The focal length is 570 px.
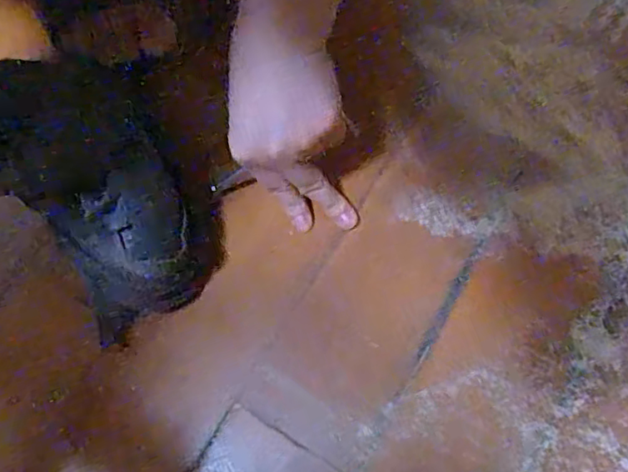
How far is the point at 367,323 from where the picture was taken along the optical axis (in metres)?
0.390

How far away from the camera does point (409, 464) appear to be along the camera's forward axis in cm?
35.6

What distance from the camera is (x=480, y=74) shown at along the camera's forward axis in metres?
0.430

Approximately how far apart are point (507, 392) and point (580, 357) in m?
0.054

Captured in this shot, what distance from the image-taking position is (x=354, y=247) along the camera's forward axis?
0.405m

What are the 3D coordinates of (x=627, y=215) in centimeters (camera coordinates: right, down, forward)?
(22.1, -1.4, 38.5)

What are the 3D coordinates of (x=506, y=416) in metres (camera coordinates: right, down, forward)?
(0.122, 0.113, 0.356)

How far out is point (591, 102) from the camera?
1.374 ft

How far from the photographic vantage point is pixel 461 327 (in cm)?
37.6

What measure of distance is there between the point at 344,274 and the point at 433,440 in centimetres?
12.2

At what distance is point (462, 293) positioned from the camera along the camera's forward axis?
15.03 inches

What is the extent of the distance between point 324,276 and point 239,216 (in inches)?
3.02

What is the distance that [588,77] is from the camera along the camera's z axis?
0.428 m

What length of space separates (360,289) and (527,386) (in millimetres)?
126

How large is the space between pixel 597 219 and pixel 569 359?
0.101 metres

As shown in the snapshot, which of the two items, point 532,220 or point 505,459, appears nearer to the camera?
point 505,459

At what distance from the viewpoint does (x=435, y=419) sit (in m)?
0.362

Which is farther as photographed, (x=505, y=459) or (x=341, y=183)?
(x=341, y=183)

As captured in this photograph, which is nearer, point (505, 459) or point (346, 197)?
point (505, 459)

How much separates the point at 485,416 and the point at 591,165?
19.6cm

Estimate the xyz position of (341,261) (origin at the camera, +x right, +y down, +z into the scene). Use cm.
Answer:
(2.0, 1.8, 40.4)
